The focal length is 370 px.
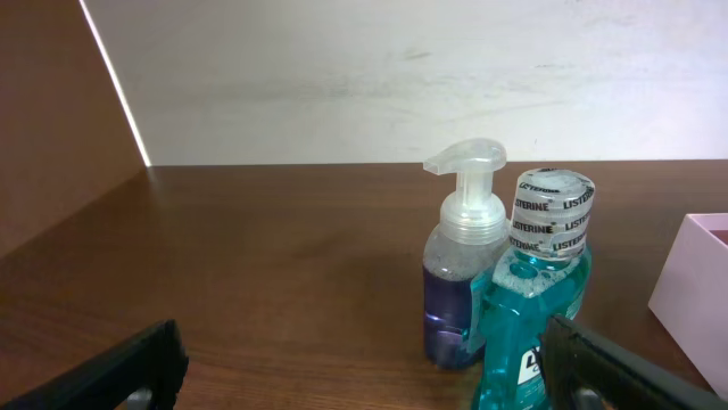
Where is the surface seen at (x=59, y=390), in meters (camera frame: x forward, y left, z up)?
(0.061, 0.051, -0.031)

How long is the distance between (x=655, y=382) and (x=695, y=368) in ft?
0.956

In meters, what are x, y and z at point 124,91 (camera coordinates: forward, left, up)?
(0.665, 0.438, 0.208)

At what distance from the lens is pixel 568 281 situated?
6.58 inches

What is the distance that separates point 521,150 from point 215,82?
51.6 cm

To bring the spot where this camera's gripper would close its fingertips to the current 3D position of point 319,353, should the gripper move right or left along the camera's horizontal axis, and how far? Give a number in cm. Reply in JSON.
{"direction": "left", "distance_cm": 3.7}

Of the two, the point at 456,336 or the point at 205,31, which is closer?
the point at 456,336

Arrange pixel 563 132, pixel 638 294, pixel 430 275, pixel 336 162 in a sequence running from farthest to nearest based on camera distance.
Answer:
1. pixel 336 162
2. pixel 563 132
3. pixel 638 294
4. pixel 430 275

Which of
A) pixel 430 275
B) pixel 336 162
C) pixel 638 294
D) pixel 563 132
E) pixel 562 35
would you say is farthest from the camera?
pixel 336 162

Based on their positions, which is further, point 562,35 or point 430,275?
point 562,35

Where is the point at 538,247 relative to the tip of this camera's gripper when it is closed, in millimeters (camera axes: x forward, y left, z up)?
(65, -77, 16)

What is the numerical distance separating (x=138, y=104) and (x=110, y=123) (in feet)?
0.190

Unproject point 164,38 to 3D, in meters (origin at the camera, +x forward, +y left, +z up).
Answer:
(0.600, 0.330, 0.275)

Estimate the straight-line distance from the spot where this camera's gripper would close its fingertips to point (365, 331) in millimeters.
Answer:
239

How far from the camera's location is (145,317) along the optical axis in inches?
14.24

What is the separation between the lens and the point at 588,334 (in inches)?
3.12

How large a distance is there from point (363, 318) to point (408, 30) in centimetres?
40.6

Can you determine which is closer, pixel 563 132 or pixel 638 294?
pixel 638 294

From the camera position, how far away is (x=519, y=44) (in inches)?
20.20

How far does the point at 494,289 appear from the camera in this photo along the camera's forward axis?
6.76 inches

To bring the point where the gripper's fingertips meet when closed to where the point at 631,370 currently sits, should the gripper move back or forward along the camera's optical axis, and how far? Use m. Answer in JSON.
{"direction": "back", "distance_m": 0.030}

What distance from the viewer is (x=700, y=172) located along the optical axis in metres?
0.515

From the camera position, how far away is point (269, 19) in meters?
0.552

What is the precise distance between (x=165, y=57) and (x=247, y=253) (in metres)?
0.403

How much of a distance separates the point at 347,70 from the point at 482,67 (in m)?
0.201

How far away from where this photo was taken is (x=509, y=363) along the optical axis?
0.178 meters

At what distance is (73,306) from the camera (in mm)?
384
